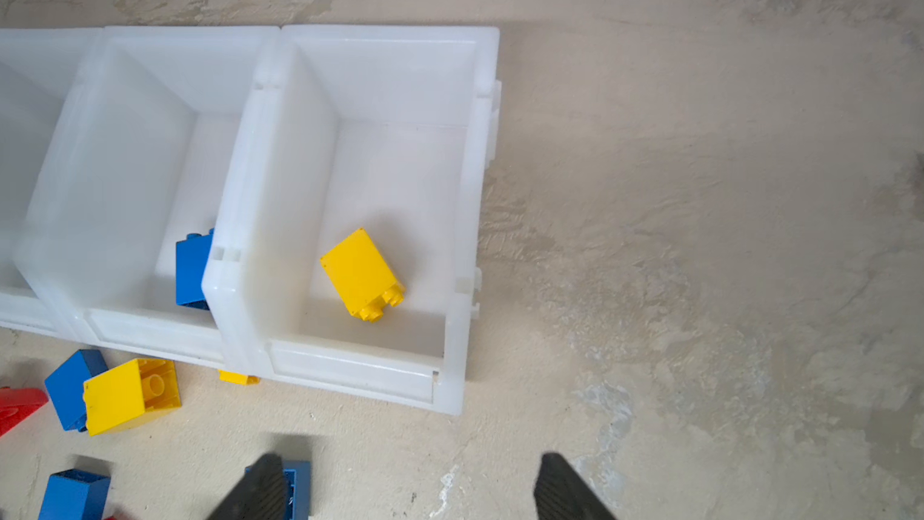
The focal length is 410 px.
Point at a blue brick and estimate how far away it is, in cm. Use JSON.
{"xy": [192, 250], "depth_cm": 25.7}
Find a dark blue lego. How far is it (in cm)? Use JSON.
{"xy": [75, 490], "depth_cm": 25.6}
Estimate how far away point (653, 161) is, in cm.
25.4
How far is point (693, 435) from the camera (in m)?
0.218
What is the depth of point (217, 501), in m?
0.254
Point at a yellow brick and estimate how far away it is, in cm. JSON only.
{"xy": [358, 271], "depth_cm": 23.5}
